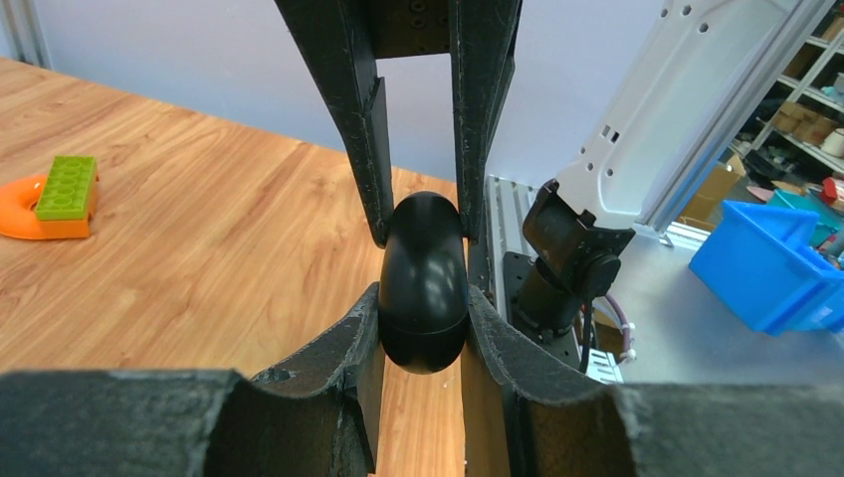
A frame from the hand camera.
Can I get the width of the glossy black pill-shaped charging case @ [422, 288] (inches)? That'd be about 0.9in.
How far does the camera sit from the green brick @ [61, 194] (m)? The green brick @ [61, 194] sits about 0.382m away.
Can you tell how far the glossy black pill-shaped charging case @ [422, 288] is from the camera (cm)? About 10.7cm from the camera.
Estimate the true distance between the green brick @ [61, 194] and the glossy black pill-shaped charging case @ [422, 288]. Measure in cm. Around 43.3cm.
